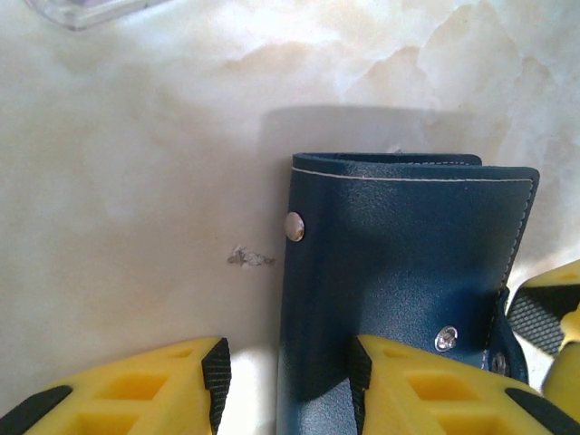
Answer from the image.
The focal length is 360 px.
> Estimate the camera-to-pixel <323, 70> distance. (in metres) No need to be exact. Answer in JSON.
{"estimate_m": 0.09}
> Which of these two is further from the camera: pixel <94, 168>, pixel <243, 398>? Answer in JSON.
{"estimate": "pixel <243, 398>"}
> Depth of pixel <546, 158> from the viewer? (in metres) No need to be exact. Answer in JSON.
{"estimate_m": 0.15}
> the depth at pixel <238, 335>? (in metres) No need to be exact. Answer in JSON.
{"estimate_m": 0.09}
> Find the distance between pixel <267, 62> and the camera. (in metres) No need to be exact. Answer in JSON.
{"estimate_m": 0.08}
